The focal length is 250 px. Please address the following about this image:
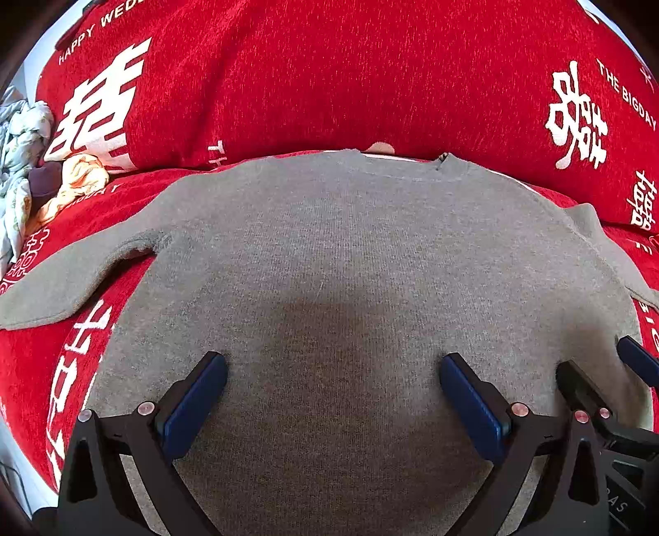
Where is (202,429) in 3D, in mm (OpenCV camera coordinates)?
(-55, 63, 86)

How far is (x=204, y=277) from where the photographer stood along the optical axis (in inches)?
5.55

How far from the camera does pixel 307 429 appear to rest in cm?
8.9

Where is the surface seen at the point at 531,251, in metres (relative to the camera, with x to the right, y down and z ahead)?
(0.162, -0.024, 0.158)

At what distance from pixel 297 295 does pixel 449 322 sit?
8.0cm

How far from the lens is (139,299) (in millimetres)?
128

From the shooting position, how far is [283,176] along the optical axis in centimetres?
24.3

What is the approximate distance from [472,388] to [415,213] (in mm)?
149

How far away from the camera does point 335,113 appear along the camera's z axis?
0.275 m

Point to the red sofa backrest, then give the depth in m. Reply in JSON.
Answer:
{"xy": [330, 74], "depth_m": 0.235}

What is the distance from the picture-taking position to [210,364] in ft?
0.301

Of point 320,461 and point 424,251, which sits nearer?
point 320,461

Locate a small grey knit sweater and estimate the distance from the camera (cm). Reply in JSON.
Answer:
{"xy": [350, 256], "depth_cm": 15.4}

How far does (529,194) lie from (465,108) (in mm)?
135

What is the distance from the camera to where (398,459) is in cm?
7.9

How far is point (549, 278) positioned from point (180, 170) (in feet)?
1.664

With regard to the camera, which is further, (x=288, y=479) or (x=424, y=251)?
(x=424, y=251)

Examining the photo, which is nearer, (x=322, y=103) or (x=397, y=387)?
(x=397, y=387)

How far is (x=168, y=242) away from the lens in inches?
6.33
